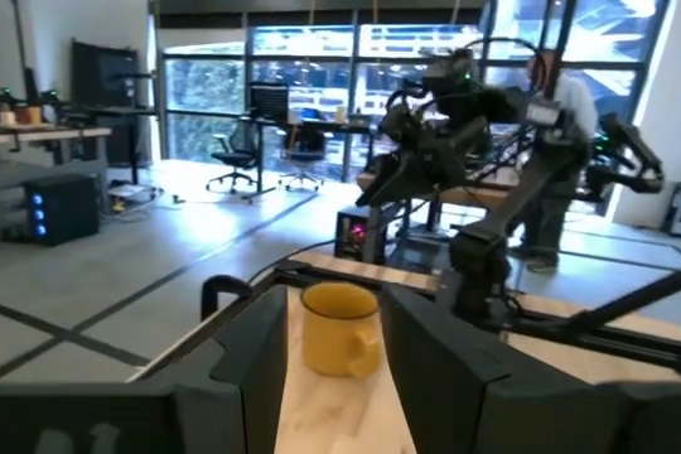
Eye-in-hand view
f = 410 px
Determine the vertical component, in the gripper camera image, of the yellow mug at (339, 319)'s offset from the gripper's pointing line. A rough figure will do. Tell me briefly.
23 centimeters down in the tool frame.
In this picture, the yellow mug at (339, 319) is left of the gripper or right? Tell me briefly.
From what I can see, right.
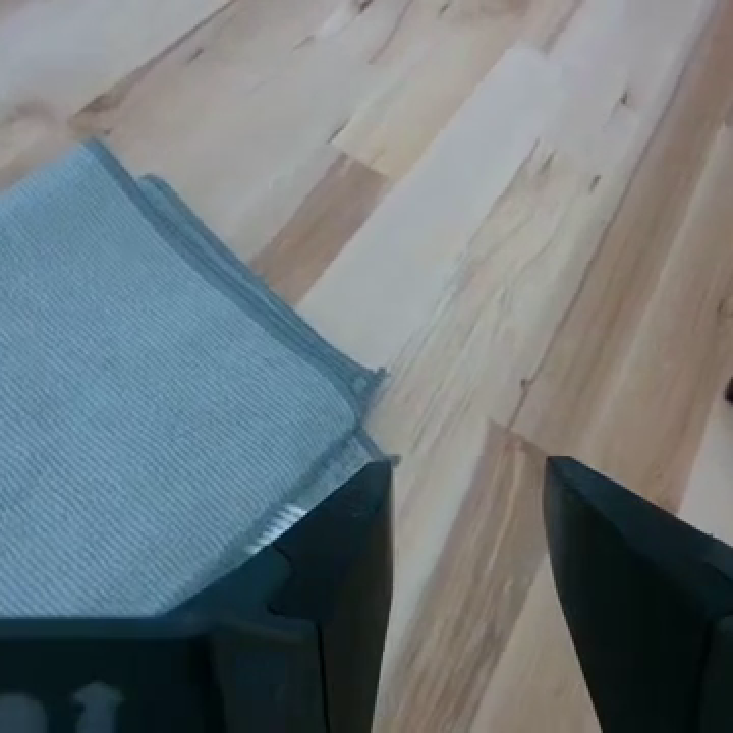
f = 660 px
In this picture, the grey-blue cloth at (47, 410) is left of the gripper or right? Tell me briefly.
From what I can see, left.
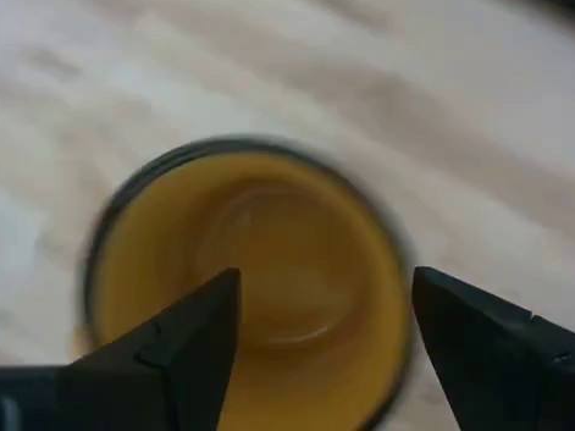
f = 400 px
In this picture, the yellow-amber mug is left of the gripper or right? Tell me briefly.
From what I can see, left.
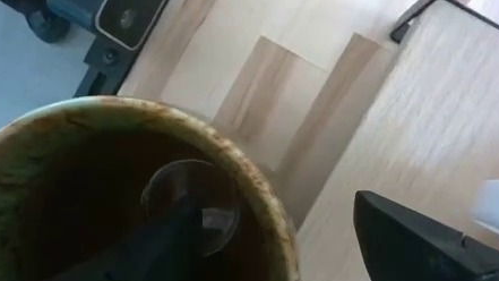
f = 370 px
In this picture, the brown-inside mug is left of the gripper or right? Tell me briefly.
From what I can see, left.
